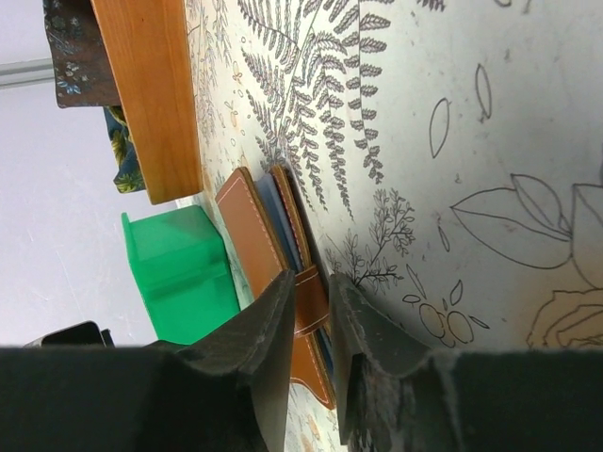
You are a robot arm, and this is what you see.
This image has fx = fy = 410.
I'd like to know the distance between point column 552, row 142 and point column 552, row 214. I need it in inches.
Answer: 0.5 inches.
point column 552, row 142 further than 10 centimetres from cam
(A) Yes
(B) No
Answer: B
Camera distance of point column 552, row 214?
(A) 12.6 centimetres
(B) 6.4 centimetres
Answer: B
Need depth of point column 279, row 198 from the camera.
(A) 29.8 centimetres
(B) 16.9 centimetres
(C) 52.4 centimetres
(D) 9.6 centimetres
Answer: B
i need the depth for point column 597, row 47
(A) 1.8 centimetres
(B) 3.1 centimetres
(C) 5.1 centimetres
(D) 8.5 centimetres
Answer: C
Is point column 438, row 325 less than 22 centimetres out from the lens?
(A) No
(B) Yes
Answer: B
